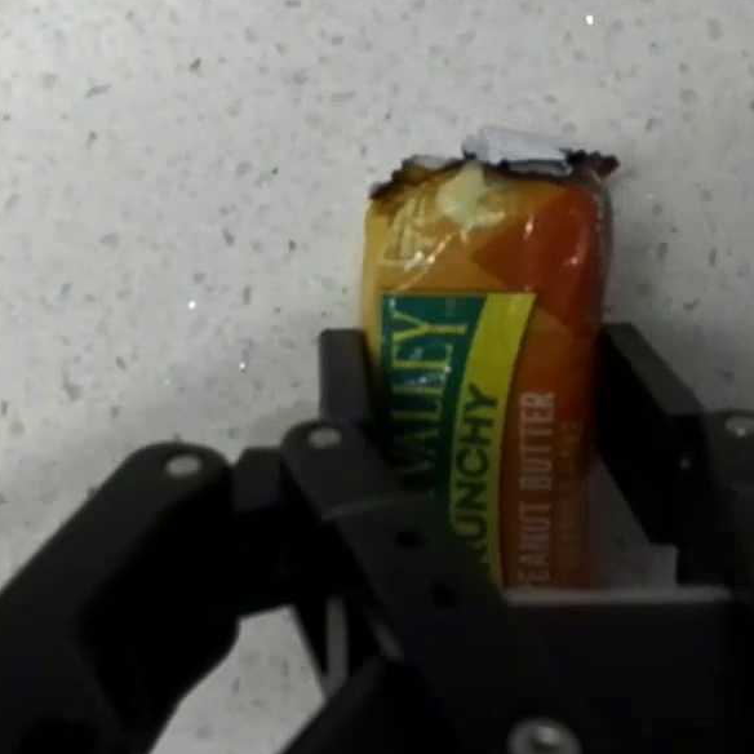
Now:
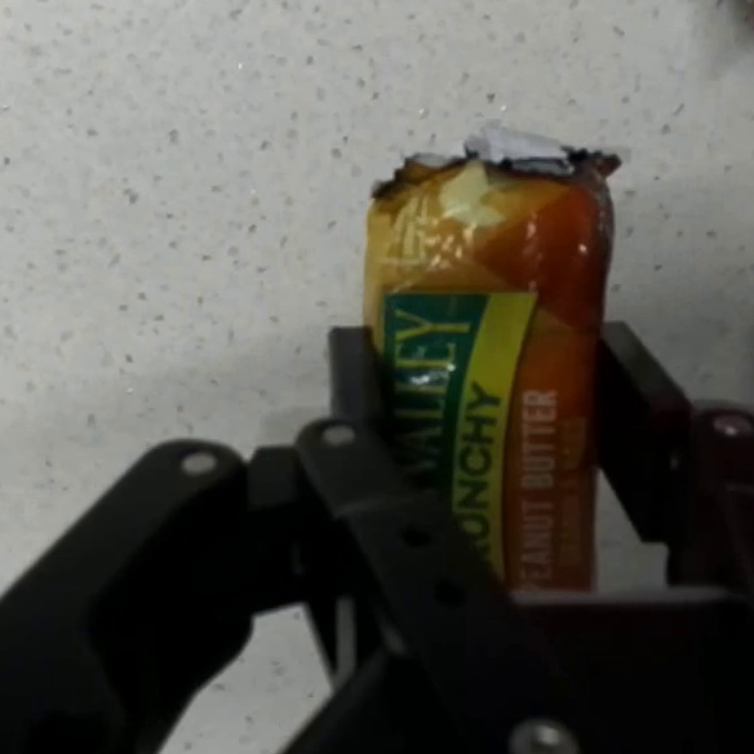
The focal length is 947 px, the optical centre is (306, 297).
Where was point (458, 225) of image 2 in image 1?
moved
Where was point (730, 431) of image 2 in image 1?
on the gripper
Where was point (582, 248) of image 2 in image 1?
moved
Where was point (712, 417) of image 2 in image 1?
on the gripper
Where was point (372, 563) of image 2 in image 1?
on the gripper
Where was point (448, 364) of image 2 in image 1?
moved
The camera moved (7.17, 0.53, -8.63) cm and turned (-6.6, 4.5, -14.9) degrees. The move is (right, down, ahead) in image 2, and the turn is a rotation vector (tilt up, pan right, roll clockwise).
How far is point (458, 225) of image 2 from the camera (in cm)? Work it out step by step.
Match in image 1: it moved, so can't triangulate
Depth ≈ 15.5 cm
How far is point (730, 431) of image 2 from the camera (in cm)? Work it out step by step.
Match in image 1: it moves with the camera, so can't triangulate
Depth ≈ 12.6 cm
